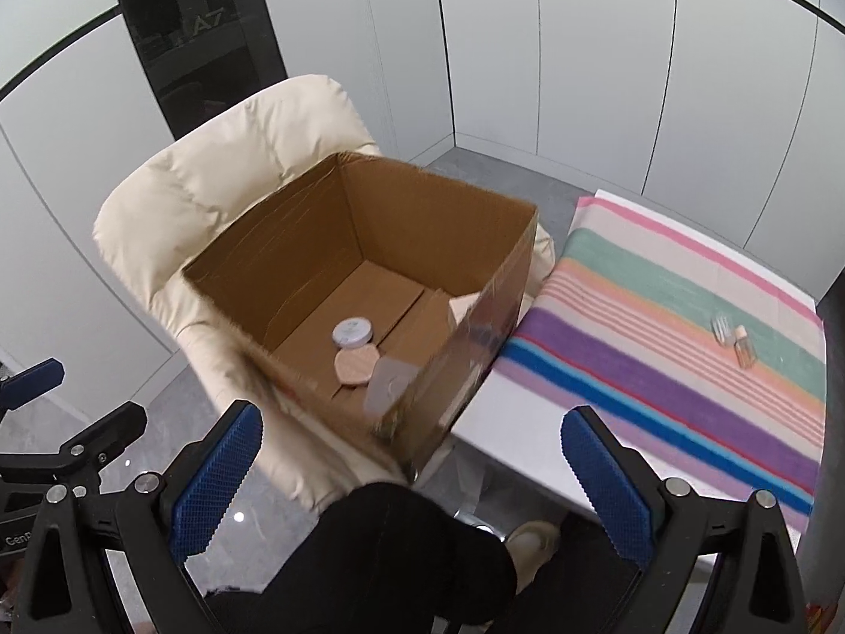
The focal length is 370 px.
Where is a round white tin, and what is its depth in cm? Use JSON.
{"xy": [352, 332], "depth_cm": 52.0}
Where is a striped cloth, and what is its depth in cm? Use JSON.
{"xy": [678, 331], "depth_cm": 42.6}
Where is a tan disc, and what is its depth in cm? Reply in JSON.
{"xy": [357, 365], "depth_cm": 49.1}
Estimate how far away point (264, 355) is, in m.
0.284
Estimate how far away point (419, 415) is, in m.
0.297
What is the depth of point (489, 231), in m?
0.418
